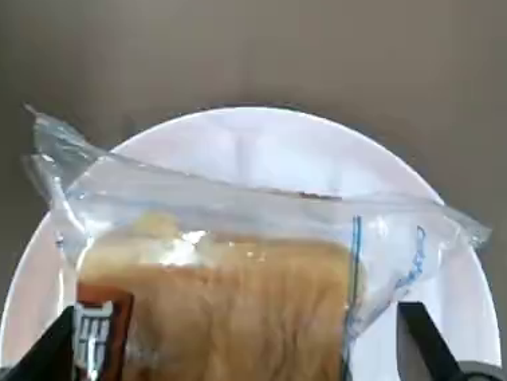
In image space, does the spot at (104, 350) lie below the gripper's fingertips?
yes
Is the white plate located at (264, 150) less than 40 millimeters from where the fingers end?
no
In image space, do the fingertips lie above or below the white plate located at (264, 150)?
below
